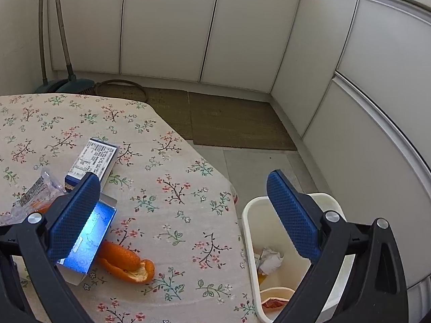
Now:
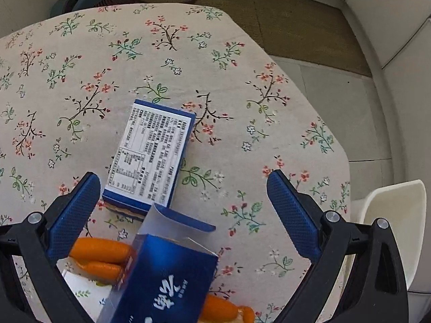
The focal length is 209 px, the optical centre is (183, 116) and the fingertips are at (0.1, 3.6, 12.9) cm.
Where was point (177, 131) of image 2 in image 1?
[108, 153]
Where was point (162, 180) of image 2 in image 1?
[97, 172]
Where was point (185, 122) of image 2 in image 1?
[113, 149]
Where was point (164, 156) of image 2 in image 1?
[100, 162]
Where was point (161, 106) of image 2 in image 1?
[103, 142]
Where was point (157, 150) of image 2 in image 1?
[97, 159]
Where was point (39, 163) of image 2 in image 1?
[27, 166]
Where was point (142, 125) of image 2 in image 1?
[92, 149]
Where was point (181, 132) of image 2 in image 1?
[110, 153]
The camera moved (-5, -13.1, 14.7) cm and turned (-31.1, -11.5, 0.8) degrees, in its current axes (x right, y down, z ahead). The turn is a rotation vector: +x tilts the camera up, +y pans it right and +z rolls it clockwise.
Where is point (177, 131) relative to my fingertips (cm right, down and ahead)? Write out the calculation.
Match in image 1: (108, 153)
Lens distortion: small
Corrected for the turn = (108, 153) rotated by (31.1, 11.5, -0.8) degrees = (151, 37)
Disparity in y = 37 - 131 = -94 px
Pixels from centre = 37 - 116 = -79 px
Depth = (focal length * move down - pixels from centre * move ahead) / disparity = (209 * (-13.1) - (-79) * 14.7) / (-94) = (-2737.9 - (-1161.3)) / (-94) = -1576.6 / (-94) = 16.8 cm
Right of the camera = (x - centre x) * depth / focal length = (177 - 183) * 16.8 / 209 = -0.5 cm
Down from the camera = (y - centre y) * depth / focal length = (131 - 116) * 16.8 / 209 = 1.2 cm
Offset = (right, down, depth) - fingertips = (-0.5, 1.2, 16.8) - (0.1, 3.6, 12.9) = (-0.6, -2.4, 3.9) cm
Between the fingers? no
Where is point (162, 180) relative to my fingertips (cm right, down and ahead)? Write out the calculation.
Match in image 1: (97, 172)
Lens distortion: significant, but it mostly cancels in the depth
Corrected for the turn = (97, 172) rotated by (31.1, 11.5, -0.8) degrees = (143, 56)
Disparity in y = 56 - 180 = -124 px
Pixels from centre = 56 - 116 = -60 px
Depth = (focal length * move down - pixels from centre * move ahead) / disparity = (209 * (-13.1) - (-60) * 14.7) / (-124) = (-2737.9 - (-882)) / (-124) = -1855.9 / (-124) = 15.0 cm
Right of the camera ~ -1.6 cm
Down from the camera ~ 4.8 cm
Offset = (right, down, depth) - fingertips = (-1.6, 4.8, 15.0) - (0.1, 3.6, 12.9) = (-1.7, 1.2, 2.1) cm
Between the fingers? no
